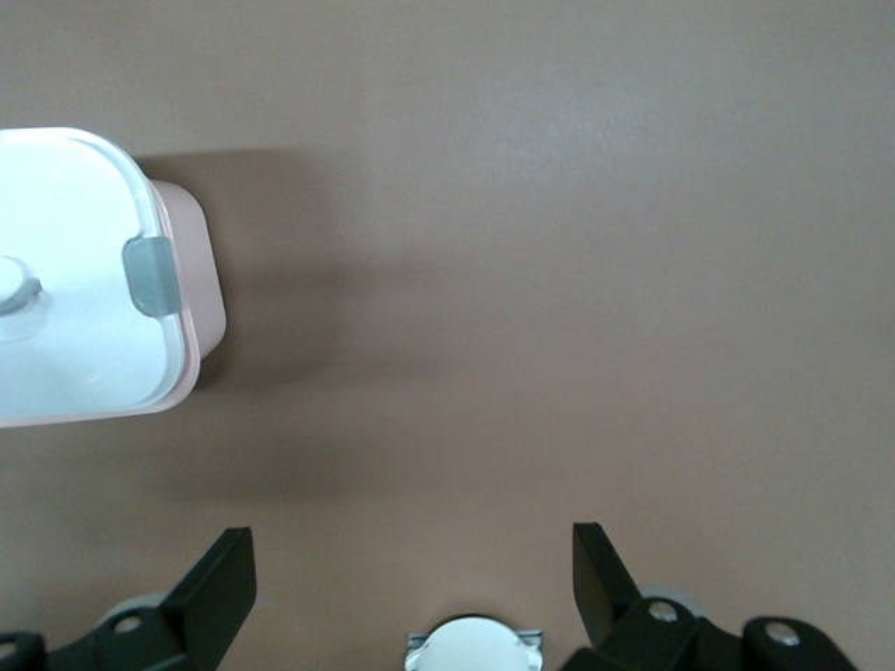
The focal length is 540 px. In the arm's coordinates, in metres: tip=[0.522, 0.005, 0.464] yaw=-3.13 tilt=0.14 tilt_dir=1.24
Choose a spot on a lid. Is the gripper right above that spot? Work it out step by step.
Lid: at (94, 343)
Where the gripper would land: (456, 287)
Error right in the picture ~ -0.320 m
Error up in the picture ~ -0.023 m
Picture right, in the arm's axes = (cos(yaw), sin(yaw)) = (cos(-3.13), sin(-3.13)) = (-1.000, -0.012)
Picture up, in the arm's axes = (-sin(yaw), cos(yaw)) = (0.012, -1.000)
Move = error right * picture right + error up * picture up = -0.320 * (-1.000, -0.012) + (-0.023) * (0.012, -1.000) = (0.320, 0.027) m
Target = tip + move = (0.522, 0.005) + (0.320, 0.027) = (0.842, 0.032) m
Distance to move = sqrt(0.320**2 + 0.027**2) = 0.321 m
Lined up (within 0.02 m)? 0.321 >= 0.02, so no
